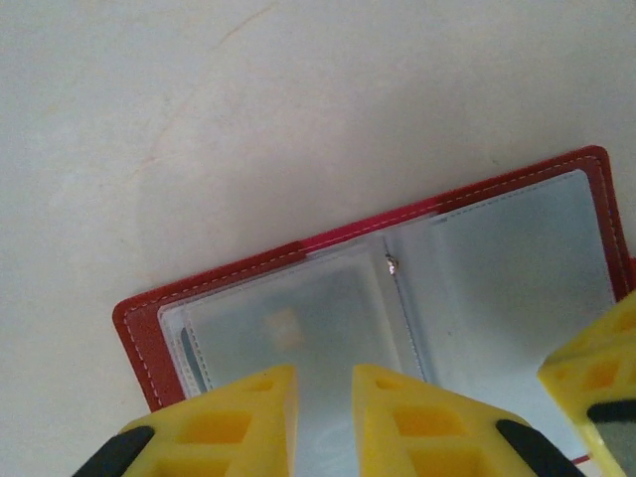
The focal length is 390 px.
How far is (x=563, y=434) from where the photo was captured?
138 mm

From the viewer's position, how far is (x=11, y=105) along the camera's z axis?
108 mm

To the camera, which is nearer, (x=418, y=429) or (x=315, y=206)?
(x=418, y=429)

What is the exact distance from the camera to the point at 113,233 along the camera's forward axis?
11.5 cm

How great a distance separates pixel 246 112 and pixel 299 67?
21 millimetres

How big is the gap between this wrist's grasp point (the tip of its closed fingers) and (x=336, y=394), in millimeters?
38

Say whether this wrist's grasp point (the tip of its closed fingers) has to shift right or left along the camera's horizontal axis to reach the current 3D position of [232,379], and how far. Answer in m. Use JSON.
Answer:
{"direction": "left", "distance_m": 0.029}

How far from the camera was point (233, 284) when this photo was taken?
0.120 m

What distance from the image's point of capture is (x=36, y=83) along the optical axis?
0.108 meters

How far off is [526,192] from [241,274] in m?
0.094

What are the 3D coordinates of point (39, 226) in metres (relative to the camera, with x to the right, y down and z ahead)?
(-0.081, -0.003, 0.112)

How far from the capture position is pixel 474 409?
2.64 inches

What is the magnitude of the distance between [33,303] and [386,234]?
0.108 meters

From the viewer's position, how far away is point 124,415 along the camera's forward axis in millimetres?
121

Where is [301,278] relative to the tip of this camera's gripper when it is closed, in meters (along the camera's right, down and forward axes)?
(-0.007, -0.022, 0.028)

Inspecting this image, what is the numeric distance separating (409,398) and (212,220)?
0.075 m

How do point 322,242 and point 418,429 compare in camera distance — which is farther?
point 322,242

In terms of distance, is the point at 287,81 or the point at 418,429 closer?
the point at 418,429

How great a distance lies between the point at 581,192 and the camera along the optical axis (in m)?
0.127

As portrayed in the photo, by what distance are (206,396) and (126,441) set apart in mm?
17

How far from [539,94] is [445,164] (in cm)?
3.8

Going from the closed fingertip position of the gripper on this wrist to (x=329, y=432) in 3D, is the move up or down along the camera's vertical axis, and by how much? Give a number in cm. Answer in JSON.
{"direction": "down", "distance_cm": 3.0}

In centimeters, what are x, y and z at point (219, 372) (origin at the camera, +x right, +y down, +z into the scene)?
(-3.1, 4.2, 12.2)

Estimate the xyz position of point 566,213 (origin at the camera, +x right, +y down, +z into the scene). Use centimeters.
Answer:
(8.2, -0.8, 12.8)

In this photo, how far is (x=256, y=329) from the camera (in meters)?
0.122
